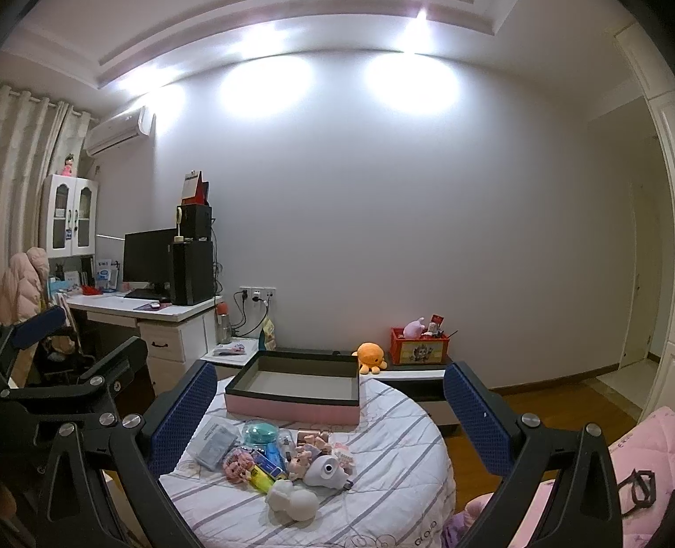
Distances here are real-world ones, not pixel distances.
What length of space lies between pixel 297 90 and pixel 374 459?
1.96 meters

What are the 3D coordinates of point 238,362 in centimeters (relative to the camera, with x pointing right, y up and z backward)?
(-51.7, -46.1, -130.8)

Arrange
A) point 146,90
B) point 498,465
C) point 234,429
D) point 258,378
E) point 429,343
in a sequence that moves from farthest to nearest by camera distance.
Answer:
point 146,90 → point 429,343 → point 258,378 → point 234,429 → point 498,465

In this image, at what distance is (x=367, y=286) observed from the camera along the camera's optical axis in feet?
5.30

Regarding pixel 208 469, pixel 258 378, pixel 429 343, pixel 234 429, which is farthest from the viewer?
pixel 429 343

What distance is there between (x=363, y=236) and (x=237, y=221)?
79.3 centimetres

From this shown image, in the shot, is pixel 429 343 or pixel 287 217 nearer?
pixel 429 343

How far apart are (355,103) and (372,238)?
2.969 ft

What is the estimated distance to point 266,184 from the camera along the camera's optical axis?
1.59 metres

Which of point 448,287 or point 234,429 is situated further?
point 448,287

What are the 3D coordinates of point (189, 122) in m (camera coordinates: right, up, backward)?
(-1.079, 1.151, -1.570)

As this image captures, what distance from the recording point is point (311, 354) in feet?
2.28

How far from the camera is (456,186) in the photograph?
1.53 metres

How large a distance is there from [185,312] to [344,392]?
987mm

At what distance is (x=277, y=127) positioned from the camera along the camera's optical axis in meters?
1.55

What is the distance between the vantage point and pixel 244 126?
5.109 ft

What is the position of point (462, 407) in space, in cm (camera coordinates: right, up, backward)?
(5.2, -5.4, -9.4)

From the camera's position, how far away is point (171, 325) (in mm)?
1137

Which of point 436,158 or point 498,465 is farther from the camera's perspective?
point 436,158

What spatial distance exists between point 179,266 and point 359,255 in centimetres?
104.1

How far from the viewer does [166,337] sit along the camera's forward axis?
3.747 ft

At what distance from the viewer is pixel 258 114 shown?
1.54 m

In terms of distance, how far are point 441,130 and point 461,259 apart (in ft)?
2.81
